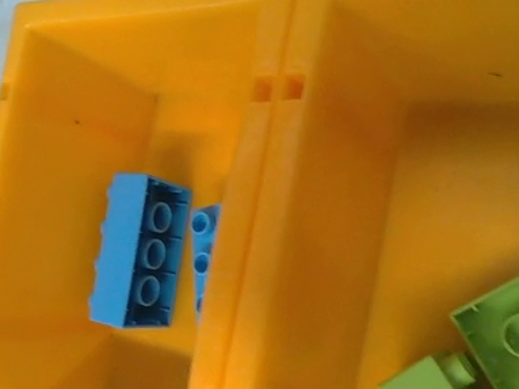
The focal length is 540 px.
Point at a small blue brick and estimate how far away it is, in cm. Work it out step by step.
Pixel: (147, 216)
Edges: (127, 326), (152, 177)
Size in the image = √((152 - 127)² + (326 - 177)²) = 151 px
Real size ≈ 6.2 cm
Depth = focal length × real size / size in the image = 540 × 6.2 / 151 = 22.2 cm
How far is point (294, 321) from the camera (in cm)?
14.5
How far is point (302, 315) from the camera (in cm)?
14.9
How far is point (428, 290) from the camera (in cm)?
18.6
